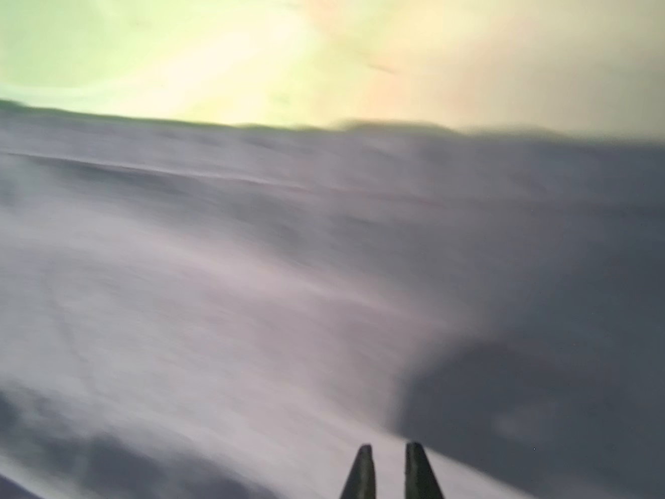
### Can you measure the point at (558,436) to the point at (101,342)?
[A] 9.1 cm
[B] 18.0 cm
[B] 18.0 cm

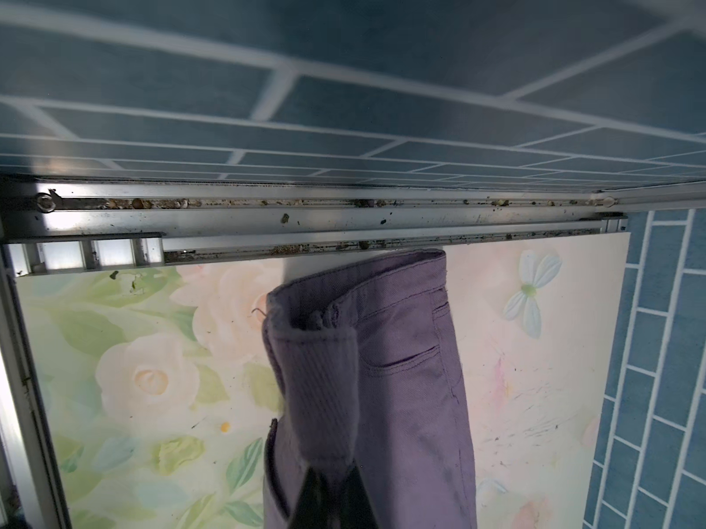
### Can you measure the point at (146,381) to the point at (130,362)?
1.8 cm

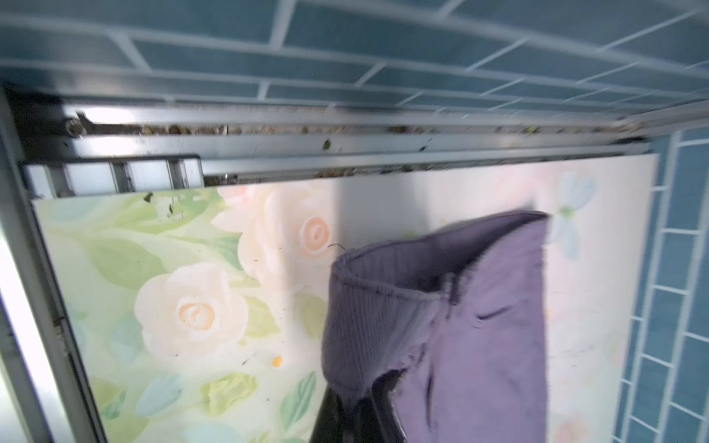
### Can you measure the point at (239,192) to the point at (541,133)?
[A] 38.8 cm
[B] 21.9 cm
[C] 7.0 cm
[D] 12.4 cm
[A] 38.8 cm

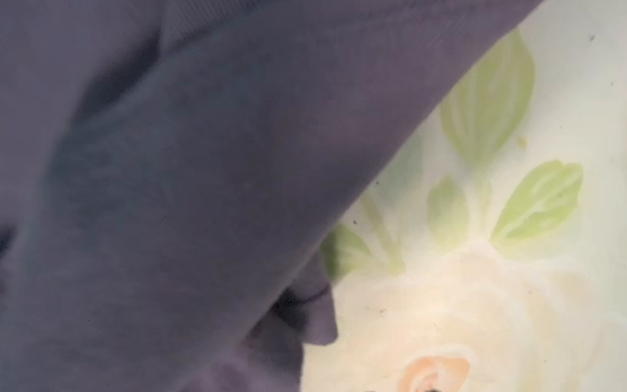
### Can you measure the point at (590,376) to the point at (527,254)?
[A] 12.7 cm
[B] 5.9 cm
[B] 5.9 cm

